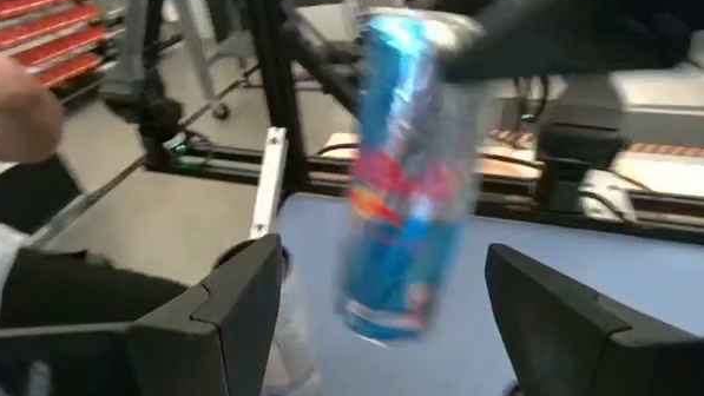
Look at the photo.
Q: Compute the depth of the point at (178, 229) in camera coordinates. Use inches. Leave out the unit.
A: 69.6
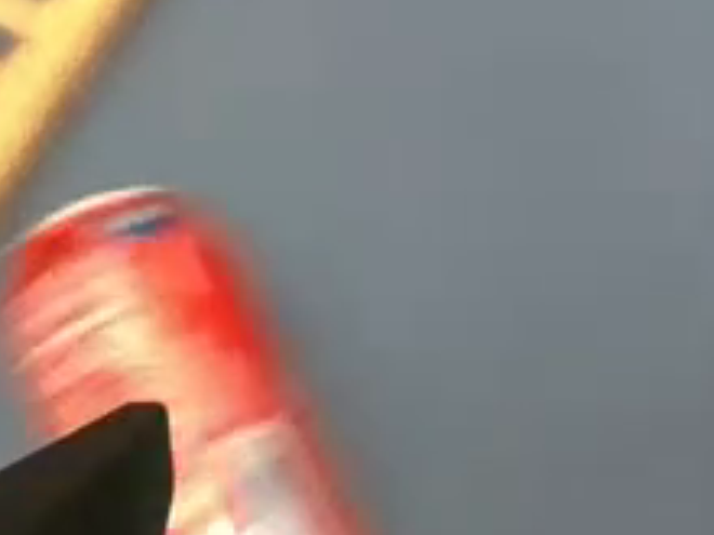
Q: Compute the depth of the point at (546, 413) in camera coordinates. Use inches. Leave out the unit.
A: 12.8
